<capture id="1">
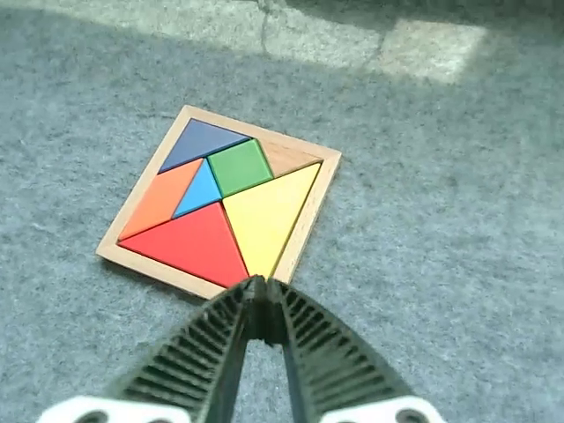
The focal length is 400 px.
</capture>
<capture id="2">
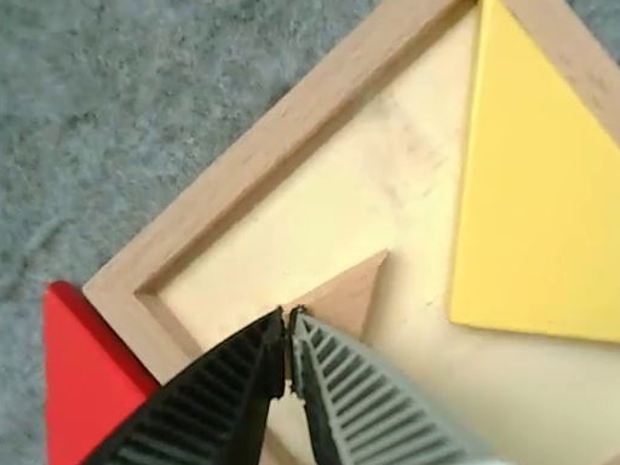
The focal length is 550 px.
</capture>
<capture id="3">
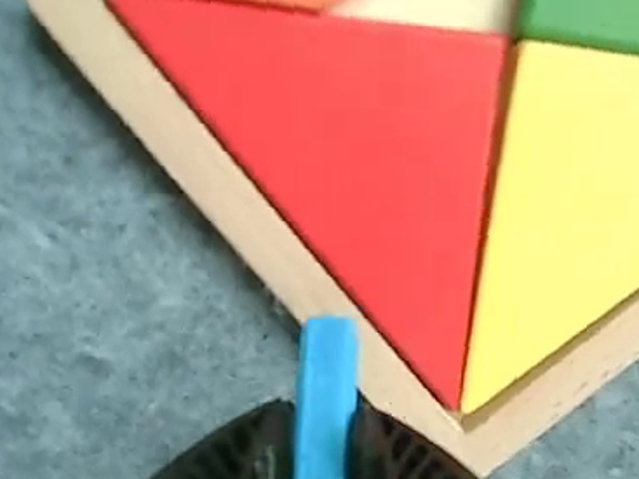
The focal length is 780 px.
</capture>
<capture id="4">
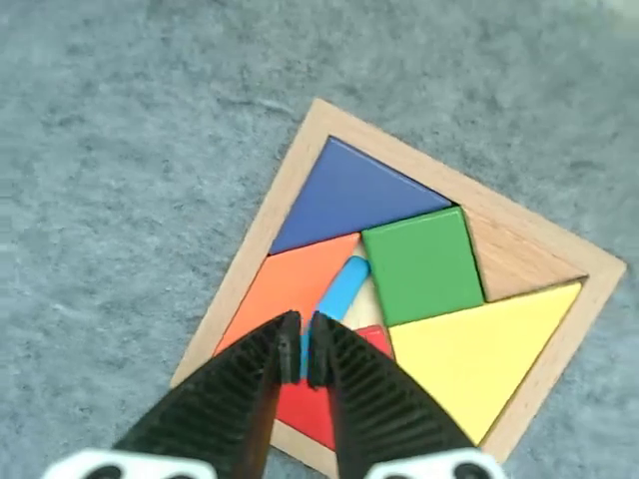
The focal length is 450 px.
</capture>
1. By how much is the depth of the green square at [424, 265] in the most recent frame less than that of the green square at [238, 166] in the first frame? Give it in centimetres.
10.7 cm.
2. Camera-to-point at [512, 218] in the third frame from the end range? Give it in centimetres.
11.5 cm.
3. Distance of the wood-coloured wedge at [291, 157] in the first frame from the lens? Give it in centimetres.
26.7 cm.
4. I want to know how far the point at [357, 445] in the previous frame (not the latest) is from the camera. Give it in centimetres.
11.6 cm.
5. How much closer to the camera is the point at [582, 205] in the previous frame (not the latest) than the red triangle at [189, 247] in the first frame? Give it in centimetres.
10.5 cm.
